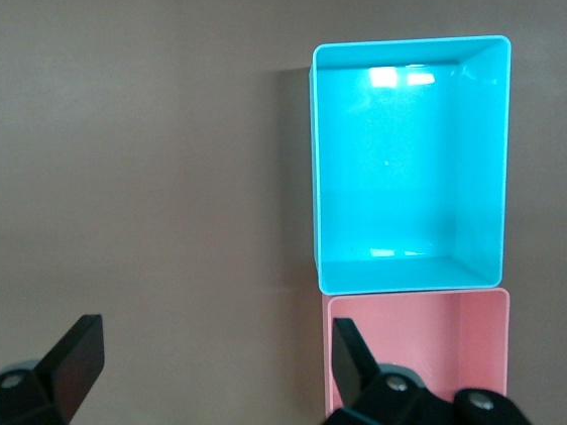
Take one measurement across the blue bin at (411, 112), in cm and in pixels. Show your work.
Actual size ≈ 32.1 cm
Opposite edges: (409, 41), (416, 290)
Apparent size = sqrt((416 - 409)^2 + (290 - 41)^2) = 249 px
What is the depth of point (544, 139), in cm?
57.7
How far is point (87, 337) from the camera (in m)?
0.135
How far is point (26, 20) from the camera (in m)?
0.573
